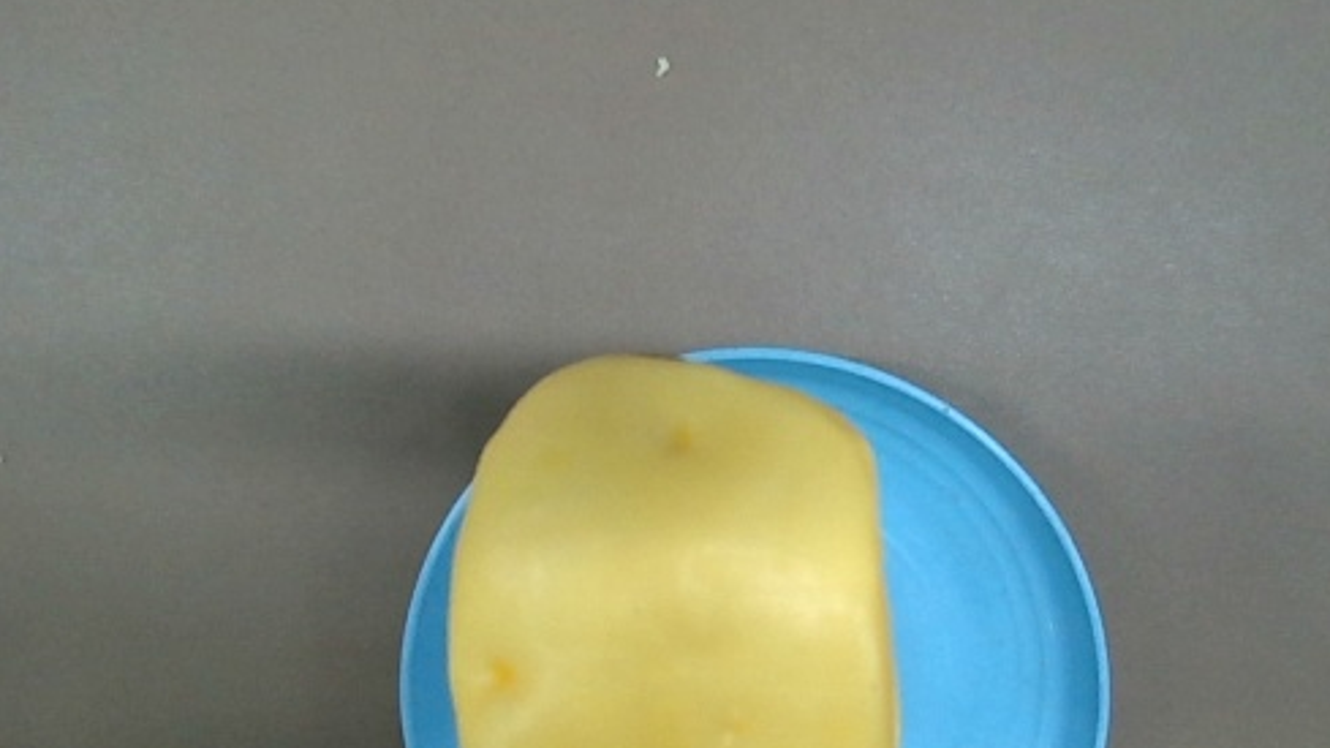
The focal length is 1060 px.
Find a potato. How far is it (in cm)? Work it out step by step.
Pixel: (678, 700)
Opposite edges: (461, 731), (895, 695)
Size in pixels = √((895 − 461)² + (731 − 695)²) = 435 px
Real size ≈ 5.1 cm
Depth = focal length × real size ÷ size in pixels = 1060 × 5.1 ÷ 435 = 12.4 cm
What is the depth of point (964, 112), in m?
0.293
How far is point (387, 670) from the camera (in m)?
0.313
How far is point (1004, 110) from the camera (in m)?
0.292
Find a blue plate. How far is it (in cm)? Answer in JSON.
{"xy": [999, 632], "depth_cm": 29.6}
